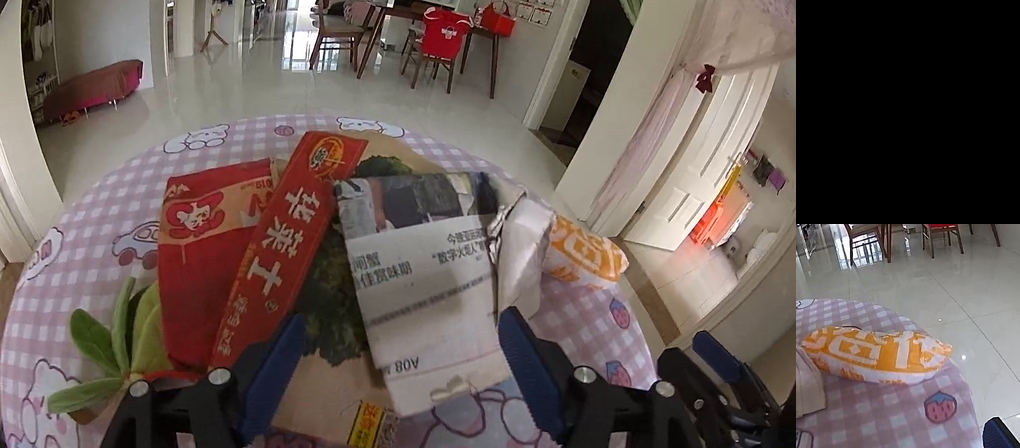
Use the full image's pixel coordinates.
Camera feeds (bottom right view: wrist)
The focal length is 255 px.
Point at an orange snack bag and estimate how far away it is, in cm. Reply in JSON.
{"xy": [880, 355], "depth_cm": 19.6}
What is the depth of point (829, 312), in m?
0.35
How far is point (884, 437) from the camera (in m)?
0.17
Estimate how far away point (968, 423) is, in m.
0.16
